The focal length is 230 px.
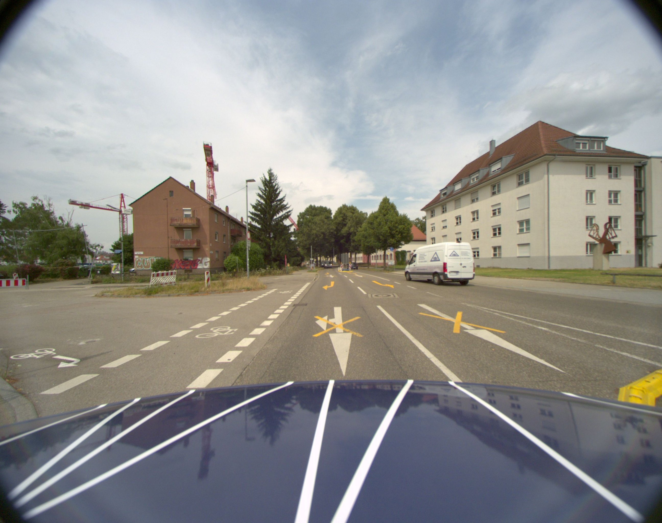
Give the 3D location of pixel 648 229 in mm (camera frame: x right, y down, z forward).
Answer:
(34705, -3824, 25559)

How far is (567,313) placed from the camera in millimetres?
6859

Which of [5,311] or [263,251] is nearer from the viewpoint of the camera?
[5,311]

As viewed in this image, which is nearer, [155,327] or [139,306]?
[155,327]

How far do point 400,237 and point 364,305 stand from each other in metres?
26.8

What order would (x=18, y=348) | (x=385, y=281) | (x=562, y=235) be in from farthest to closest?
(x=562, y=235) → (x=385, y=281) → (x=18, y=348)

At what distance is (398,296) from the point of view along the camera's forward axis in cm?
1060

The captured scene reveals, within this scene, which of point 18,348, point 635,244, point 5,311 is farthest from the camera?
point 635,244

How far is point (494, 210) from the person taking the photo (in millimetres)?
30609

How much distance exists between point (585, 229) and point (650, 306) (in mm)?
23672

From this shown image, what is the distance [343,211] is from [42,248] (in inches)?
2236

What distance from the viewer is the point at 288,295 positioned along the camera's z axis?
479 inches

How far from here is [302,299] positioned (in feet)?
34.4

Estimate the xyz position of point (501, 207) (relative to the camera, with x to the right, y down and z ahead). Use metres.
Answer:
(21.32, -7.14, 29.32)

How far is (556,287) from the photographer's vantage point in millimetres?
12675

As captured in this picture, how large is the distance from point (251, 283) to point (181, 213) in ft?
75.2

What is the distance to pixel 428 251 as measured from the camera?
15408 millimetres

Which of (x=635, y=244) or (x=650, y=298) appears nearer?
(x=650, y=298)

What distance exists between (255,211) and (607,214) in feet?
148

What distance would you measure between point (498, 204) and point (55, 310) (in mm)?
39849

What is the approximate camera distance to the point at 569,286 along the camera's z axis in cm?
1299

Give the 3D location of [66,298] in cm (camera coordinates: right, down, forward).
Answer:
(-1550, 203, 1357)

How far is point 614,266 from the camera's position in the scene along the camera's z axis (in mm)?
24804
